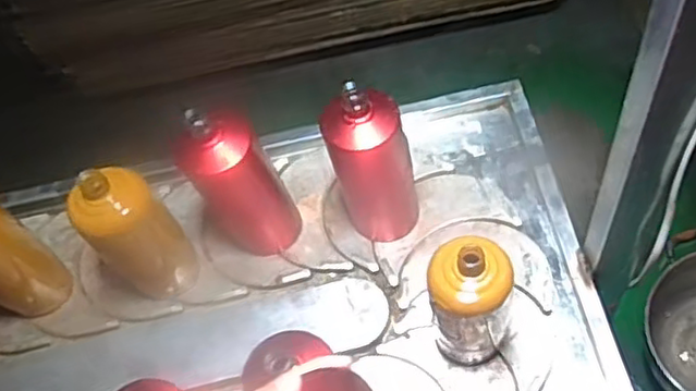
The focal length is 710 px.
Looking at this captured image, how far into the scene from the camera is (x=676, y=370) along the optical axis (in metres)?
1.285

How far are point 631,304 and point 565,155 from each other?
0.505 meters

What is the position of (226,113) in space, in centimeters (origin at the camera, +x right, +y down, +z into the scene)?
(-30.2, -20.4, 202.5)

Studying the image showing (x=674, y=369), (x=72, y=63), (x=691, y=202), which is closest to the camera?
(x=674, y=369)

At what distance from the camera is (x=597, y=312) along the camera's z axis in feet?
2.491

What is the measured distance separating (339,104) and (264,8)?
3.896 feet

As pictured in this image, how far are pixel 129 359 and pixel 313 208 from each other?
278 mm

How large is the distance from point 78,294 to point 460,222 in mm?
464

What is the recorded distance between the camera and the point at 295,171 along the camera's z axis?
92.9 centimetres

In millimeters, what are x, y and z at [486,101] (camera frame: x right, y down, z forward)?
(187, -121, 948)

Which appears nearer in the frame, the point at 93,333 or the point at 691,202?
the point at 93,333

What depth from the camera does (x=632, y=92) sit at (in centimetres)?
56.3

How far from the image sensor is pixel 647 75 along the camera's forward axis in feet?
1.730

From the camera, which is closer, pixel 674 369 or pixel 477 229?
pixel 477 229

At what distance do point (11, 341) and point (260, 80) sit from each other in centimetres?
119.1

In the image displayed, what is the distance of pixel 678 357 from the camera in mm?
1296

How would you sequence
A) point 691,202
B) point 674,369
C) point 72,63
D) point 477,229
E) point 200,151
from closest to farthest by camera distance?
point 200,151
point 477,229
point 674,369
point 691,202
point 72,63

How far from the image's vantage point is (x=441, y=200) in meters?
0.889

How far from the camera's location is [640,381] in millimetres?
1335

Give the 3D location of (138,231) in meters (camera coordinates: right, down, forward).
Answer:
(-0.213, 0.043, 0.808)

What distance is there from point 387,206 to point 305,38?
44.86 inches

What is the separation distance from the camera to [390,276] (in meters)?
0.842

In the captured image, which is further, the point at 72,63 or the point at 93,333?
the point at 72,63
